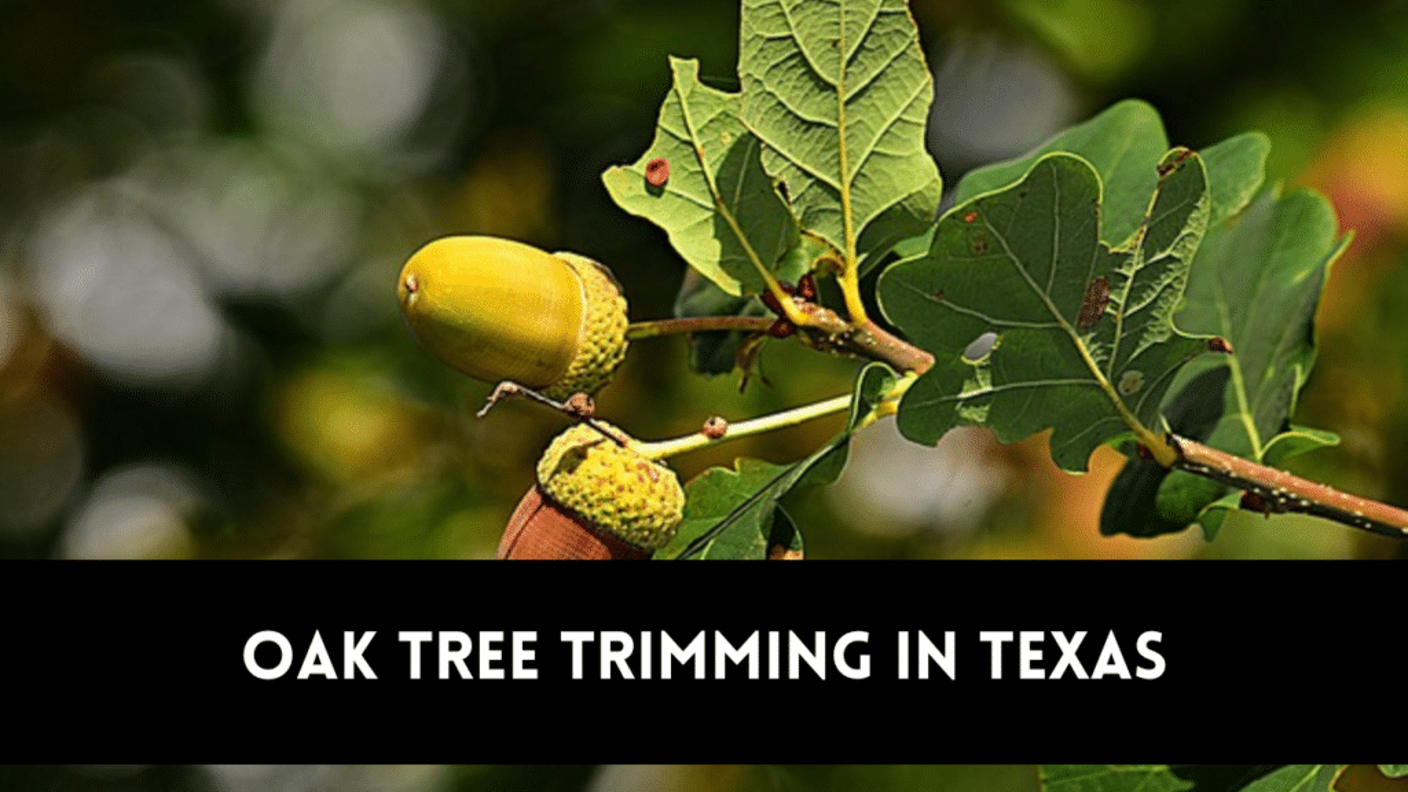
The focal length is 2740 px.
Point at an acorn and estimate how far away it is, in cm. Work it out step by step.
Position in the image: (514, 314)
Edge pixels: (402, 279), (624, 344)
Span in pixels = sqrt((624 - 402)^2 + (344 - 279)^2) = 231 px
Actual span: about 2.7 cm
Distance from the camera = focal length * actual span / span in pixels = 2740 * 2.7 / 231 = 32.0 cm
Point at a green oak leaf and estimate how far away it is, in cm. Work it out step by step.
Position in the image: (1250, 380)
Edge pixels: (1169, 531), (1306, 190)
Span in pixels = sqrt((1306 - 1169)^2 + (531 - 190)^2) = 367 px
Actual span: about 5.3 cm
Distance from the camera = focal length * actual span / span in pixels = 2740 * 5.3 / 367 = 39.6 cm
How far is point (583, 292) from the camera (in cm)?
33.0
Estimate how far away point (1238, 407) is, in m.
0.387
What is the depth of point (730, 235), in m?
0.326
